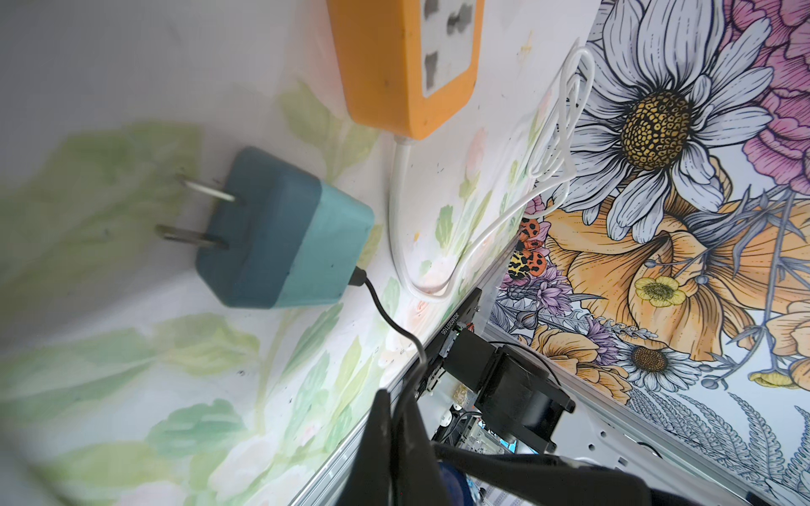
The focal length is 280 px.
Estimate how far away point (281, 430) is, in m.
0.165
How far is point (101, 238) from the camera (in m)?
0.068
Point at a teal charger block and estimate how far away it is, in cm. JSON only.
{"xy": [293, 229], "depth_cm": 8.4}
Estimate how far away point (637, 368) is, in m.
0.573
